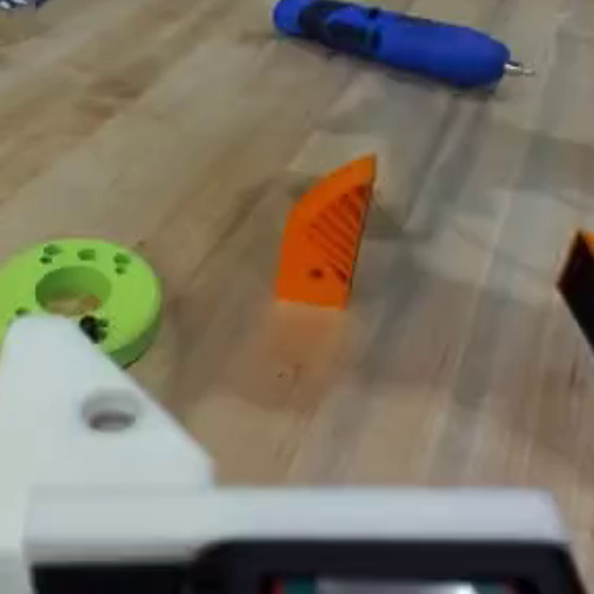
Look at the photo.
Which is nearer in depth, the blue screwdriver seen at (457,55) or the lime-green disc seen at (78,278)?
The lime-green disc.
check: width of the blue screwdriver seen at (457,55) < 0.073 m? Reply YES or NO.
YES.
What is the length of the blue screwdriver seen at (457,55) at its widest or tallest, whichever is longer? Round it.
23 cm.
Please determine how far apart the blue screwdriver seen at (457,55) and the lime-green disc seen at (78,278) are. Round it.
38 cm.
